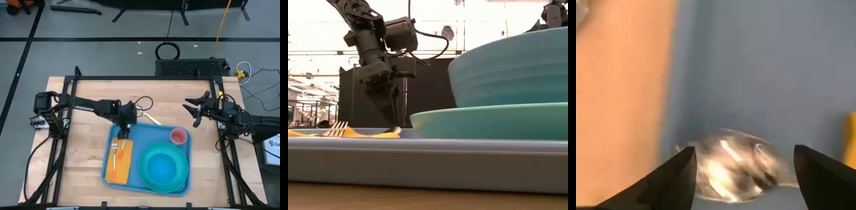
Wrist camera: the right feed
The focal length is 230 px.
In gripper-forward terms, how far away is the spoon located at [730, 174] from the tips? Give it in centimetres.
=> 1.2 centimetres
